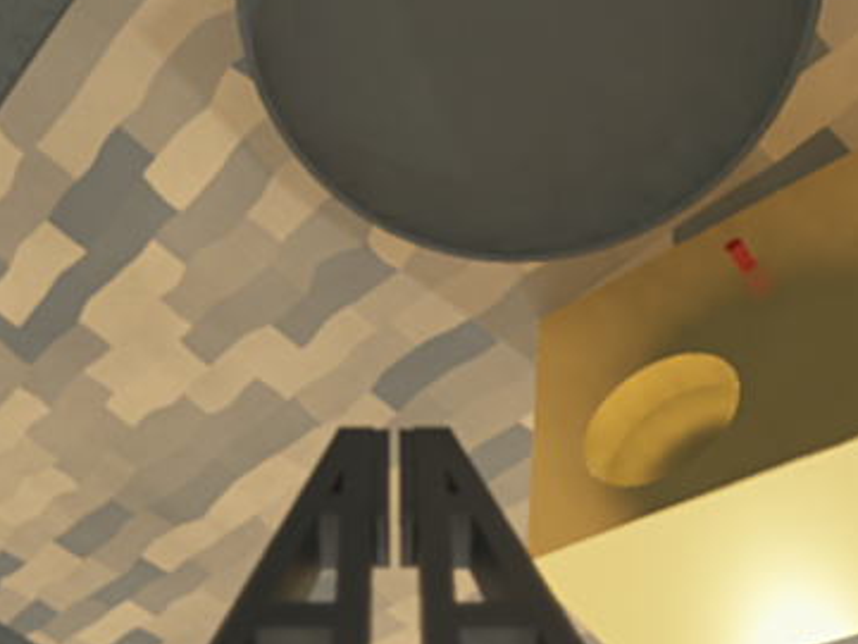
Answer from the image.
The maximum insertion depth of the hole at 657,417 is 13 millimeters.
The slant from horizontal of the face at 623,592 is 0 degrees.
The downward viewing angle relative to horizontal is 53 degrees.
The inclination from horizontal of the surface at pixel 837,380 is 90 degrees.
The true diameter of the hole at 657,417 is 43 millimeters.
